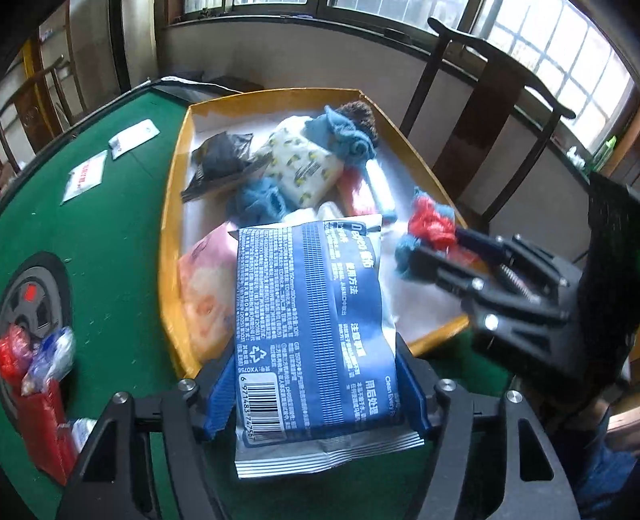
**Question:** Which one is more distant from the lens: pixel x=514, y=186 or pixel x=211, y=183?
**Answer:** pixel x=514, y=186

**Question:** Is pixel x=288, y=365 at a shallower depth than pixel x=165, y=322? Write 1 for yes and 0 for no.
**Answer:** 1

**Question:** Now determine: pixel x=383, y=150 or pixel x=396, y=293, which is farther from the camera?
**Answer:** pixel x=383, y=150

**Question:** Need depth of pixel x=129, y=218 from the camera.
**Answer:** 0.196 metres

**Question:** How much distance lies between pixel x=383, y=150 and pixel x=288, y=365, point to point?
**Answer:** 0.255 metres

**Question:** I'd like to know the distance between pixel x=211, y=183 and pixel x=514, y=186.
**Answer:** 0.769 metres

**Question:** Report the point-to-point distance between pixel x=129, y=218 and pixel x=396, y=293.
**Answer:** 0.264 metres

